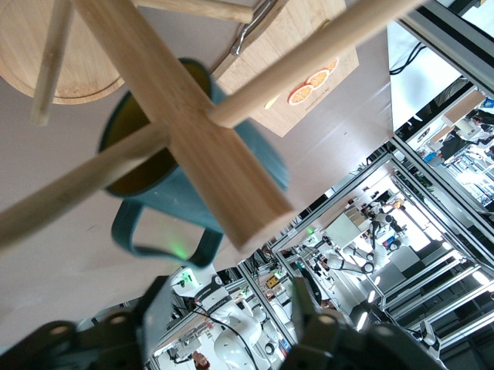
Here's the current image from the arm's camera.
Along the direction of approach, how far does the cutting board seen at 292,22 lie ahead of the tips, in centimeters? 29.5 centimeters
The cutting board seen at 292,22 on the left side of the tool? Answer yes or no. no
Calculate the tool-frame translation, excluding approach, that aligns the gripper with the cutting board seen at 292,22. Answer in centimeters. 7.2 centimeters right, 27.9 centimeters up
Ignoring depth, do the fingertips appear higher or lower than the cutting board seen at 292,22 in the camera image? lower
